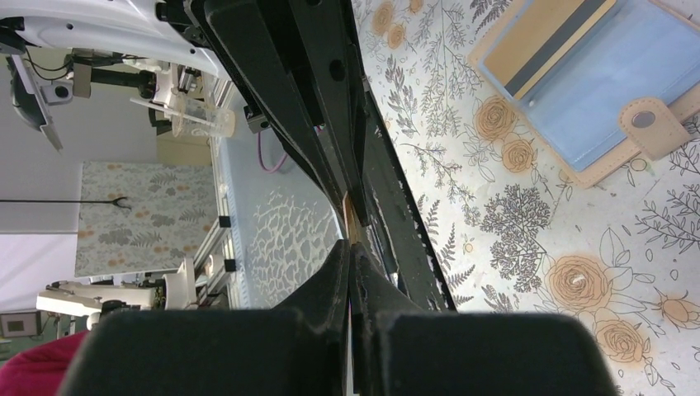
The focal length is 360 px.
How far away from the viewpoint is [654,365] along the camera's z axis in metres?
0.215

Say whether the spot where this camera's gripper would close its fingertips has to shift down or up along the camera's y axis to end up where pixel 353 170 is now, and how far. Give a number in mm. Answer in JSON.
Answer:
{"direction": "up", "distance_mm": 34}

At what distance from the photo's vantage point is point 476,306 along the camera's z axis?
12.30 inches

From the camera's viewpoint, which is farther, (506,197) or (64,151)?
(64,151)

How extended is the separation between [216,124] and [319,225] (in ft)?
1.497

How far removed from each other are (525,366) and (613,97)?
27.0cm

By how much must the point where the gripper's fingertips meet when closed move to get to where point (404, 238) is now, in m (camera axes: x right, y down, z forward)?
(0.056, 0.021, 0.238)

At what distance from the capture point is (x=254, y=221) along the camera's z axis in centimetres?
71.2

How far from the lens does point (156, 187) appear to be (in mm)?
2132

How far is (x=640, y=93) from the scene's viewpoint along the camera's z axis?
22.2 cm

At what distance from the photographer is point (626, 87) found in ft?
0.748

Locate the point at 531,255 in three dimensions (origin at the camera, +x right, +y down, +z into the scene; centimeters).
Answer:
(13.9, 4.2, 27.7)

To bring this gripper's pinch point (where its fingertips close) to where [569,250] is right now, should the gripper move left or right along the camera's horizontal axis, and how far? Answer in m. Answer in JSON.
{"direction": "right", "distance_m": 0.157}

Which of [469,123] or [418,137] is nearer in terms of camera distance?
[469,123]

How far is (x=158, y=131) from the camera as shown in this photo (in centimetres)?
231.2

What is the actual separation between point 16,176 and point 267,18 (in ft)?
8.022

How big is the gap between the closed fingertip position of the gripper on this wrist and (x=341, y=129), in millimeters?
59

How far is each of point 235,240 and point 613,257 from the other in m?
0.709

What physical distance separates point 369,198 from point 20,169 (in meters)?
2.319

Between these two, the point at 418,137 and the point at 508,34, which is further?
the point at 418,137

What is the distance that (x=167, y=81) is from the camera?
1.226 m

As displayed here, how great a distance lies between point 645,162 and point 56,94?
1.000 meters

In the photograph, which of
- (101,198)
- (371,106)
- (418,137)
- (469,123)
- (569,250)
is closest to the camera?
(569,250)

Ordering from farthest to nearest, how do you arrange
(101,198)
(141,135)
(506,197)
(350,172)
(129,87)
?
(141,135) → (101,198) → (129,87) → (506,197) → (350,172)

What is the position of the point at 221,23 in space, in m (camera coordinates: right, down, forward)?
(-0.054, -0.073, 0.144)

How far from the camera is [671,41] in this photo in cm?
21.0

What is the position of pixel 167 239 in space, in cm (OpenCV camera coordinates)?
(-105.1, 21.2, 200.2)
